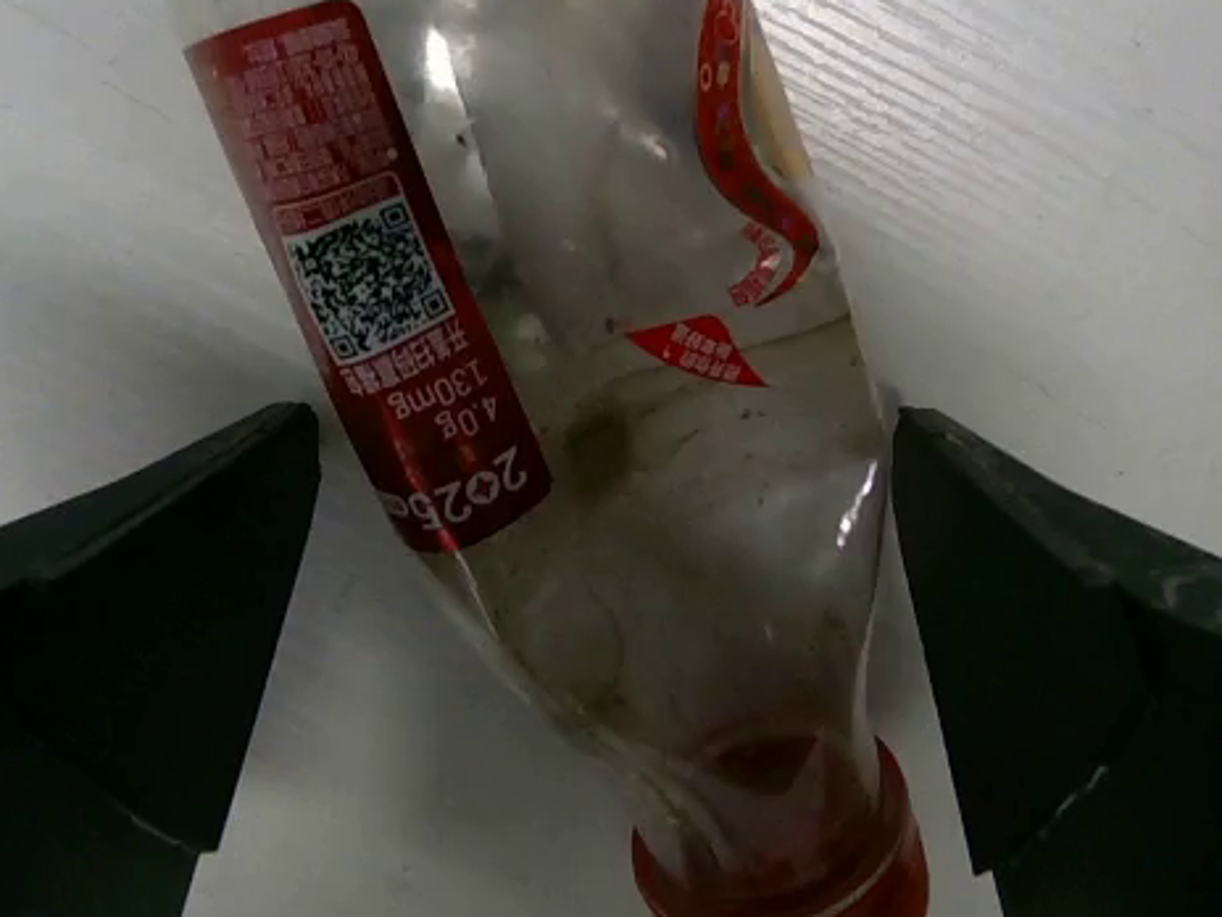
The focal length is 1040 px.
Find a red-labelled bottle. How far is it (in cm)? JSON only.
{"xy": [564, 333], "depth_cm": 10.4}
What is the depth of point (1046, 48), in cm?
14.2
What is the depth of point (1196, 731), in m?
0.066
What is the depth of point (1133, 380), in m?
0.154
